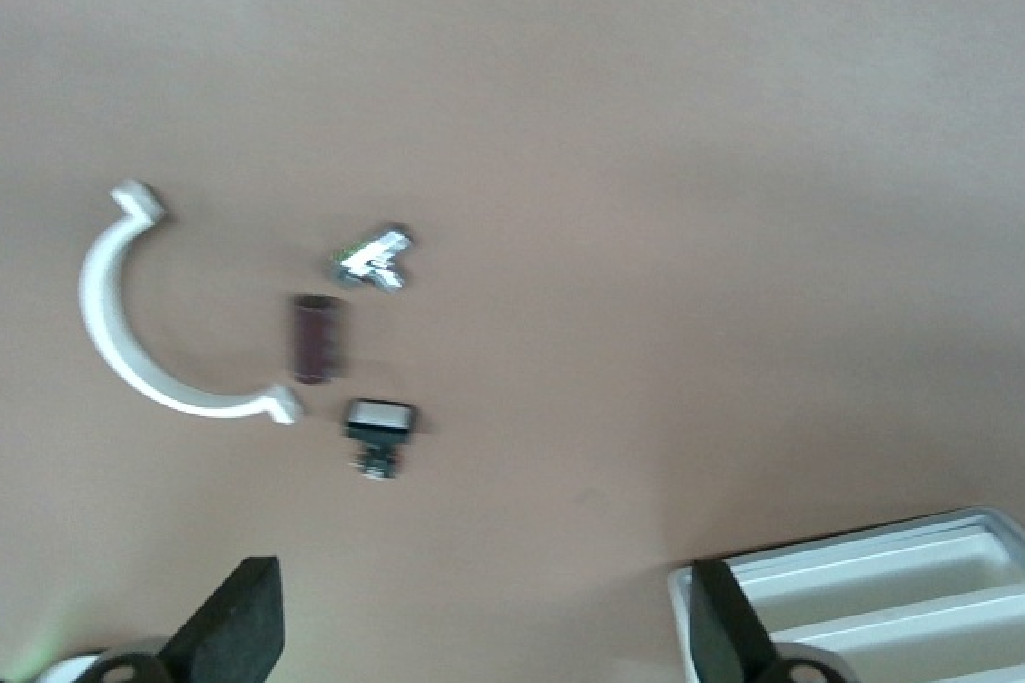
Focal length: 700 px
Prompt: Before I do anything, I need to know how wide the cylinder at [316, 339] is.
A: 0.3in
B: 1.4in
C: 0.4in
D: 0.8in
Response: B

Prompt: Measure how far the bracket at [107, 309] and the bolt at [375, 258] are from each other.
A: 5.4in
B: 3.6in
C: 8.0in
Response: C

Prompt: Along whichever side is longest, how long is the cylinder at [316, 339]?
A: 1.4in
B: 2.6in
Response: B

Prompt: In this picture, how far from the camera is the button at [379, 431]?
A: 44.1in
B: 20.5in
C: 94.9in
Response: B

